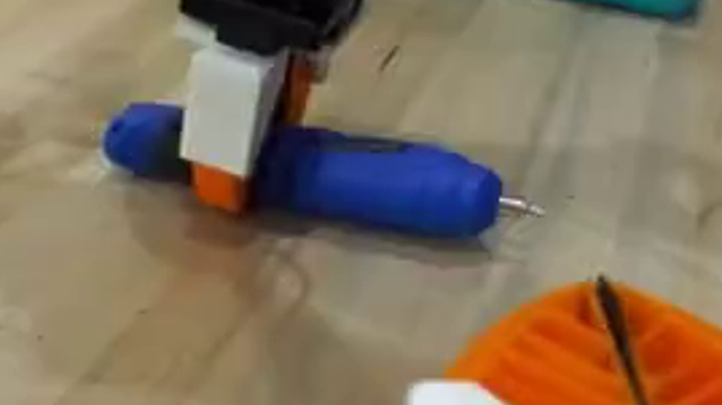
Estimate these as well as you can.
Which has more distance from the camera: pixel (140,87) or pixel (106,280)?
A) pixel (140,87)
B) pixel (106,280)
A
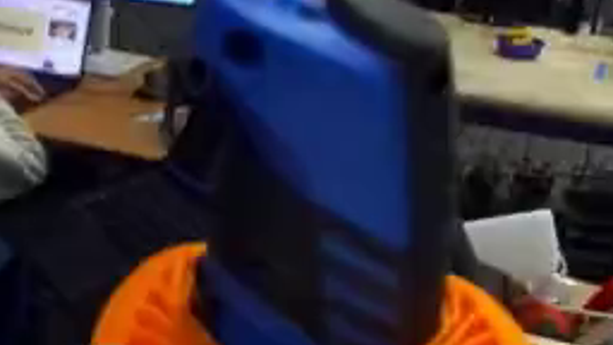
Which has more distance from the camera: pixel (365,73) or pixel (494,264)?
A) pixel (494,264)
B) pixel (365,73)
A
